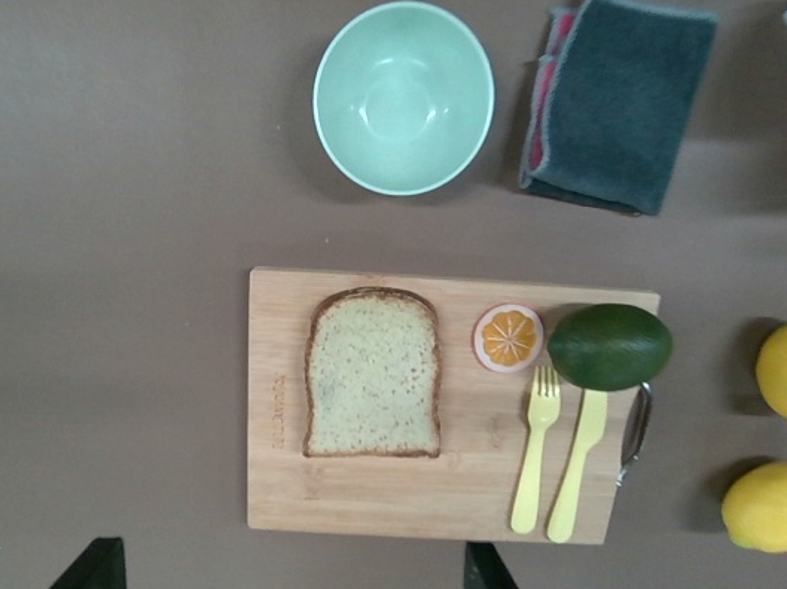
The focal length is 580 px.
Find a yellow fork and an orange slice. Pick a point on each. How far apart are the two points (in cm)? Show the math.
Yellow fork: pixel (545, 394), depth ~ 47.3 cm
Orange slice: pixel (508, 332), depth ~ 46.3 cm
Gap across the image ~ 6.1 cm
Depth gap = 47.3 - 46.3 = 1.0 cm
Total distance = sqrt(gap across the image**2 + depth gap**2) = sqrt(6.1**2 + 1.0**2) = 6.2 cm
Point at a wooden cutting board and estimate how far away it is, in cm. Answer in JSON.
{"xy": [455, 496], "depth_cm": 51.4}
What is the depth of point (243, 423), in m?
0.507
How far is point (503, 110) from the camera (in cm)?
43.0
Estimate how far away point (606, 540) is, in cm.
53.9
